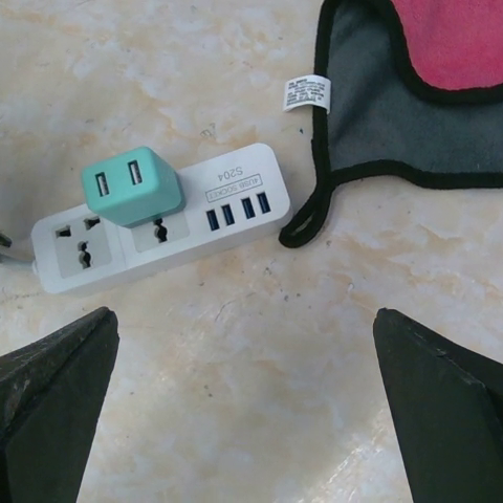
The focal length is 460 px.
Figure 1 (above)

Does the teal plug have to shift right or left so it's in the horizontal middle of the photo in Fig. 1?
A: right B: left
A
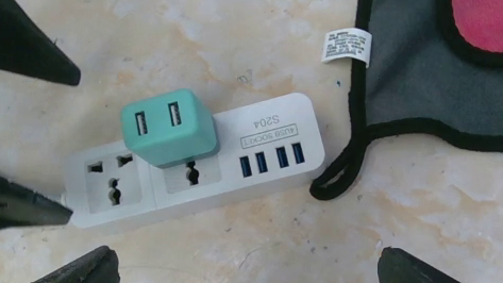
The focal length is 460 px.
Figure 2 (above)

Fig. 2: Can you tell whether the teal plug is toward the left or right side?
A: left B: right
A
